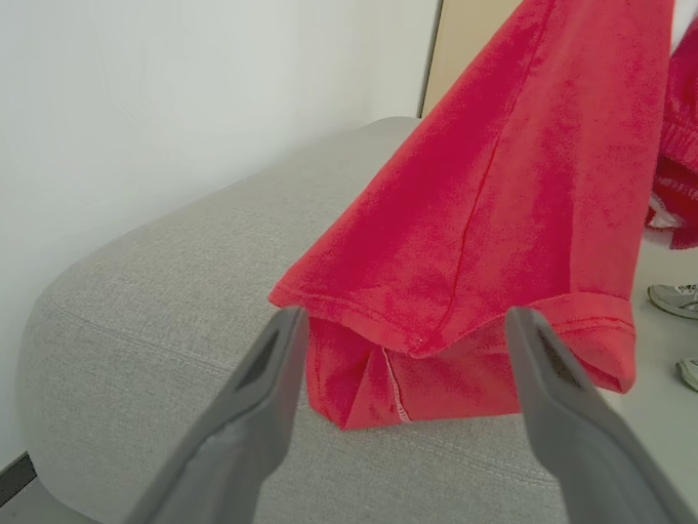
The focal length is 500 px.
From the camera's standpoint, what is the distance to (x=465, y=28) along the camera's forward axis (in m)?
1.49

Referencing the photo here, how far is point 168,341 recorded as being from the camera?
41.1 centimetres

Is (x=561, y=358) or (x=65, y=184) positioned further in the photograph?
(x=65, y=184)

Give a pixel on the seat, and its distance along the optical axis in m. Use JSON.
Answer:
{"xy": [171, 307], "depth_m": 0.430}

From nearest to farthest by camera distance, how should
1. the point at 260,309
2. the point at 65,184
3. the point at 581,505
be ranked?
1. the point at 581,505
2. the point at 260,309
3. the point at 65,184

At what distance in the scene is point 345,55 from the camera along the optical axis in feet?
3.42

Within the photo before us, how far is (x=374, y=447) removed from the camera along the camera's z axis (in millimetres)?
361

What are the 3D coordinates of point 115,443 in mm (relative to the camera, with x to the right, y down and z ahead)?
(-187, 146, 431)

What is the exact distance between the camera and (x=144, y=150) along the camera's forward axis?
2.115ft

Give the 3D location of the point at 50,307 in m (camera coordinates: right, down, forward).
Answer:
(-0.248, 0.038, 0.451)

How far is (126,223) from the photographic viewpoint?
0.66 m

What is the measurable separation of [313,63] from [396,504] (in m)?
0.79

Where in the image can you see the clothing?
[540, 173]

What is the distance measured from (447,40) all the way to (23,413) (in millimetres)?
1465

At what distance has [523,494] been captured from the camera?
0.34 meters

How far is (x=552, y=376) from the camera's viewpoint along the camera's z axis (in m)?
0.08

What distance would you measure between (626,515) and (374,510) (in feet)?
1.10

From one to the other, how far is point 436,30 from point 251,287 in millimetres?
1364

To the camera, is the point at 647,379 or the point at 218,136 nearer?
the point at 218,136
